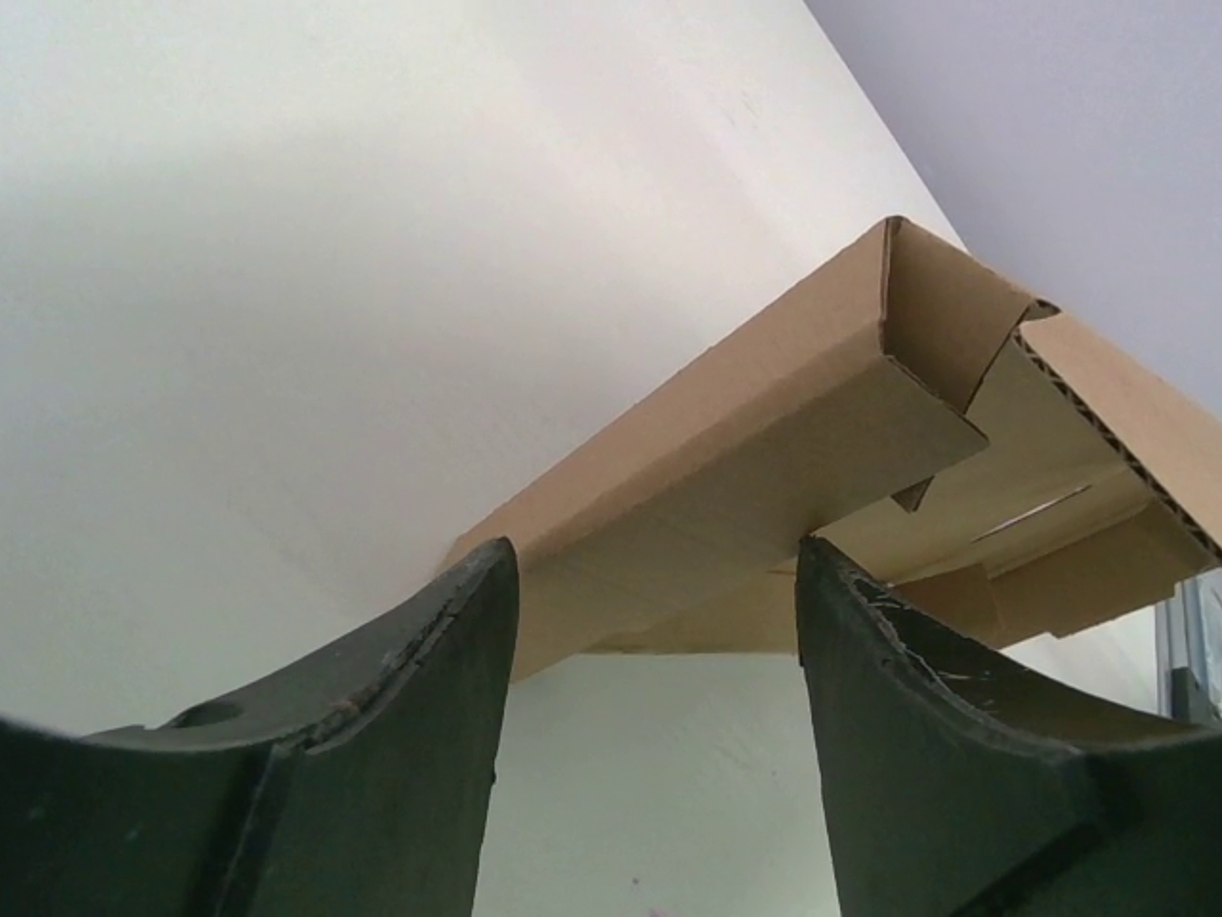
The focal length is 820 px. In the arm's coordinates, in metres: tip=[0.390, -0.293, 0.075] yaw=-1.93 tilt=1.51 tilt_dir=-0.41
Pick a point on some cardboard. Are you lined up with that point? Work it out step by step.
Cardboard: at (913, 419)
Going straight down, the gripper lands at: (570, 604)
Gap right in the picture ≈ 0.012 m
Gap up in the picture ≈ 0.010 m
Picture right, in the arm's axes = (cos(yaw), sin(yaw)) = (cos(-1.93), sin(-1.93)) = (-0.352, -0.936)
Picture up, in the arm's axes = (-sin(yaw), cos(yaw)) = (0.936, -0.352)
Move = gap right * picture right + gap up * picture up = 0.012 * (-0.352, -0.936) + 0.010 * (0.936, -0.352) = (0.005, -0.015) m
Goal = tip + move = (0.390, -0.293) + (0.005, -0.015) = (0.395, -0.308) m
Distance to move = sqrt(0.005^2 + (-0.015)^2) = 0.016 m
Lined up (within 0.02 m)? 0.016 < 0.02, so yes
